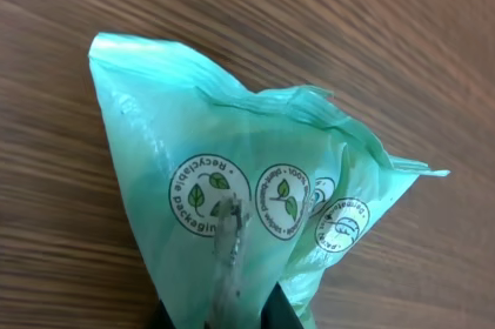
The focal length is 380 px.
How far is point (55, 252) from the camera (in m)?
0.099
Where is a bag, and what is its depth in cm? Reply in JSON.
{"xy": [215, 143], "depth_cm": 7.4}
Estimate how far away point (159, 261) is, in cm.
7.1
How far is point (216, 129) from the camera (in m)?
0.075
